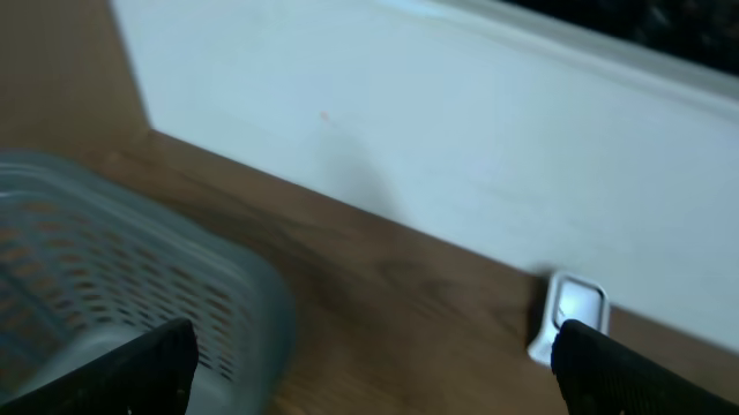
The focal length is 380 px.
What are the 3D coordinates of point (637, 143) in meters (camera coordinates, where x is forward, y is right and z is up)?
(0.444, 0.318, 0.078)

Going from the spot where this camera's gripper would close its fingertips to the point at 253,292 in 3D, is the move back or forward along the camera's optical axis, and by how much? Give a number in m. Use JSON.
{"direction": "forward", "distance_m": 0.168}

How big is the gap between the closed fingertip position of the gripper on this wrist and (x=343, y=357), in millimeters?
448

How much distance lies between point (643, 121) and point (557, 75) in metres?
0.11

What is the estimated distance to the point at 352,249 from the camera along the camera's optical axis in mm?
623

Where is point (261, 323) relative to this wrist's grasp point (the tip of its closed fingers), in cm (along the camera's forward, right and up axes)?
(15.4, -7.3, -4.3)

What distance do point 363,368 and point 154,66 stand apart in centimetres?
57.7

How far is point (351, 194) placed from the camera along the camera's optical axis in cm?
66.1

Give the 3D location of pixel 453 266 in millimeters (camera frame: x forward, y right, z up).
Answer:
(636, 138, -99)

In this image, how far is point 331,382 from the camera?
19.13 inches

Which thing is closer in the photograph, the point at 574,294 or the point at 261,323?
the point at 261,323

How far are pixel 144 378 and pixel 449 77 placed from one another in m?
0.46

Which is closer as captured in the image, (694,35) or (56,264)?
(56,264)

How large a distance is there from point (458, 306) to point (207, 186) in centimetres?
47.1

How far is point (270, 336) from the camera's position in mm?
241

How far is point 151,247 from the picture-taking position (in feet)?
0.96

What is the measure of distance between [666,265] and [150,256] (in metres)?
0.67

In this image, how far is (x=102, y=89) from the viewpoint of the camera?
0.61 metres

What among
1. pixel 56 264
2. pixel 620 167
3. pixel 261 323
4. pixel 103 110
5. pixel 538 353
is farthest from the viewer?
pixel 103 110

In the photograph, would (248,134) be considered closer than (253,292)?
No

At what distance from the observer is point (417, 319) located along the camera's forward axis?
1.846 ft

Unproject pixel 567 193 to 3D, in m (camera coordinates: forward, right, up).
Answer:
(0.518, 0.271, 0.021)

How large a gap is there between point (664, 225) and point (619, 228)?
0.05 metres

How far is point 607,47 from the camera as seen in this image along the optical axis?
1.351 ft

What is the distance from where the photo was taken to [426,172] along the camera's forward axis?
1.883ft

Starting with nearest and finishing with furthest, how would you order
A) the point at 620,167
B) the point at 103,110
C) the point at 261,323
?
1. the point at 261,323
2. the point at 620,167
3. the point at 103,110

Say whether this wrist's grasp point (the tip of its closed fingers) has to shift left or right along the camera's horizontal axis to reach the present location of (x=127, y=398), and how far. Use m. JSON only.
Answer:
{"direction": "left", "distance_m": 0.047}
